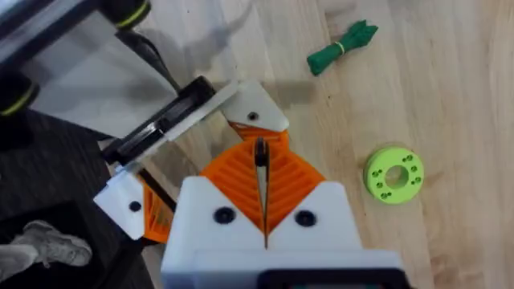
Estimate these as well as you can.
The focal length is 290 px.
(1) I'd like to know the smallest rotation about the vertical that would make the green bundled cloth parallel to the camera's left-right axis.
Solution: 35°.
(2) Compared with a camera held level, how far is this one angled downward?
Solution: 78°.
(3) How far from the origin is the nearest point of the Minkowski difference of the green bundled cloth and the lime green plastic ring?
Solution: 5.7 in.
